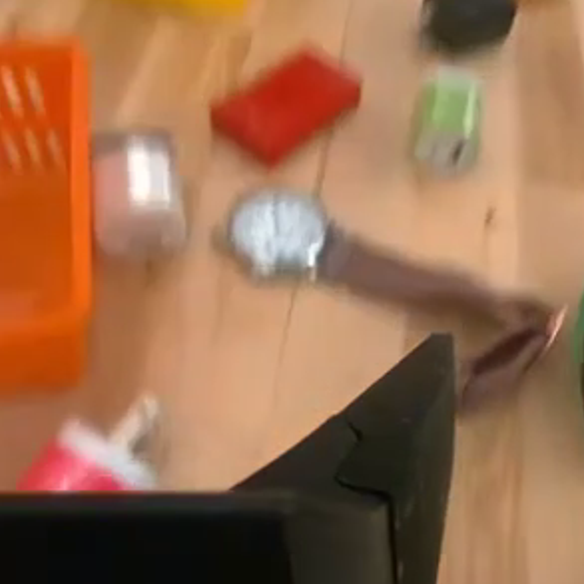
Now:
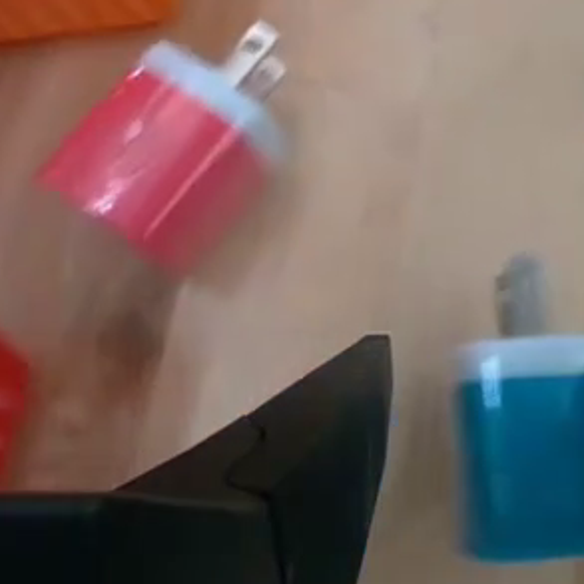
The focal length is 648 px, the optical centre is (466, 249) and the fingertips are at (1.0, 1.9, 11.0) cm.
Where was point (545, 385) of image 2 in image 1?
out of view
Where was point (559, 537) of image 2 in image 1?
out of view
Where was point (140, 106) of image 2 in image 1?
[64, 472]
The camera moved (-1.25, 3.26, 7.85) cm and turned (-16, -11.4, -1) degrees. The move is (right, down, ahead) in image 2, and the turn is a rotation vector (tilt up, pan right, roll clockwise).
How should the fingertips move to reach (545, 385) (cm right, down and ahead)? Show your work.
Match in image 1: out of view, so can't triangulate
Depth ~ 10.2 cm
Right of the camera = (x - centre x) * depth / focal length = (545 - 466) * 10.2 / 648 = 1.2 cm
Down from the camera = (y - centre y) * depth / focal length = (385 - 249) * 10.2 / 648 = 2.1 cm
From the fingertips = (right, down, depth) - fingertips = (1.2, 2.1, 10.2) - (1.0, 1.9, 11.0) = (0.2, 0.2, -0.8) cm
Between the fingers? yes
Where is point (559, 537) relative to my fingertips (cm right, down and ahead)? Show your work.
Match in image 1: out of view, so can't triangulate
Depth ~ 9.7 cm
Right of the camera = (x - centre x) * depth / focal length = (559 - 466) * 9.7 / 648 = 1.4 cm
Down from the camera = (y - centre y) * depth / focal length = (537 - 249) * 9.7 / 648 = 4.3 cm
From the fingertips = (right, down, depth) - fingertips = (1.4, 4.3, 9.7) - (1.0, 1.9, 11.0) = (0.4, 2.4, -1.3) cm
Between the fingers? no
